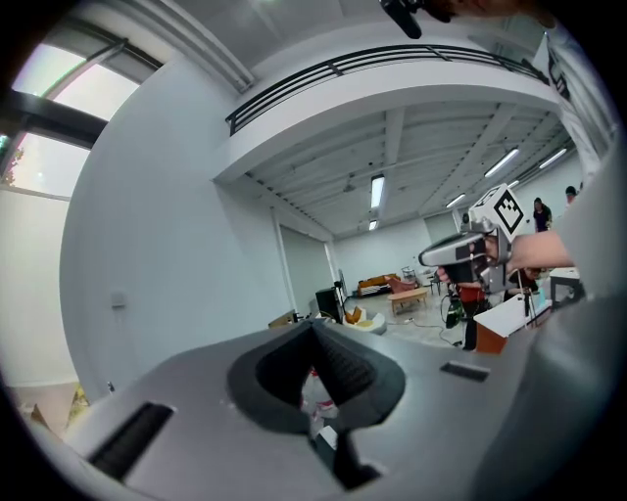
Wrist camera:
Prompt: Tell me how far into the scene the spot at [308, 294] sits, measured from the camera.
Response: It's 309.5cm away.

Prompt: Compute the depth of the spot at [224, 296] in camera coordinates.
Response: Its depth is about 118.2cm.

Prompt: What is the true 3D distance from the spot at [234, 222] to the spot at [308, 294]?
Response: 215.7cm

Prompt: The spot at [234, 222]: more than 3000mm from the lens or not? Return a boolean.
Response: false

